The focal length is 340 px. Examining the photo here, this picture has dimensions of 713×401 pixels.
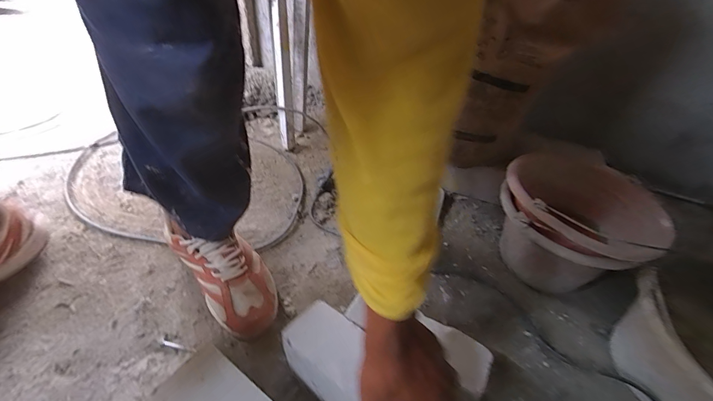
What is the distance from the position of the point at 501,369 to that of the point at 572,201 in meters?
0.349

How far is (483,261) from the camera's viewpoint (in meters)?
0.695

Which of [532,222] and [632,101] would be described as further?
[632,101]

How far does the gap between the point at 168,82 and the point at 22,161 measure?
27.61 inches

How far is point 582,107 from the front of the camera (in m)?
1.218

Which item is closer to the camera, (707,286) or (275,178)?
(707,286)

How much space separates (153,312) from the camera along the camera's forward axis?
1.832 ft

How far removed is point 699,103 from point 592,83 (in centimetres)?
30.0

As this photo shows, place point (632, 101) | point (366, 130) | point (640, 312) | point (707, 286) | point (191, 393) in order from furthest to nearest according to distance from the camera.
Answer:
point (632, 101) > point (707, 286) > point (640, 312) > point (191, 393) > point (366, 130)

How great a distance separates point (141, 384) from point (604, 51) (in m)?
1.385

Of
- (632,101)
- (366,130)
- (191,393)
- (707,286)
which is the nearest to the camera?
(366,130)

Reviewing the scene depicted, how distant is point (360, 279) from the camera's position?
278 millimetres

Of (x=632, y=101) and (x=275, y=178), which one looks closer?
(x=275, y=178)

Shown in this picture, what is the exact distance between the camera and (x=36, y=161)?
30.48 inches

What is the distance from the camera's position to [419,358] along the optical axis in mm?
311

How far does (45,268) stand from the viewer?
1.965ft

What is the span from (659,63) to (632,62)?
76 mm

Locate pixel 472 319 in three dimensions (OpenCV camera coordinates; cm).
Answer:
(20.6, 21.2, 60.1)

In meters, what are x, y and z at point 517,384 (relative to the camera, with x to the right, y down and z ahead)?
(0.252, 0.288, 0.529)

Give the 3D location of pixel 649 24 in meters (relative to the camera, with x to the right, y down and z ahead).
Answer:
(0.776, -0.466, 0.896)

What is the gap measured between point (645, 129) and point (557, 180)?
70.1 cm

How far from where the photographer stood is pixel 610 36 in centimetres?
97.7

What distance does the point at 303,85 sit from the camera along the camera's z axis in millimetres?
888
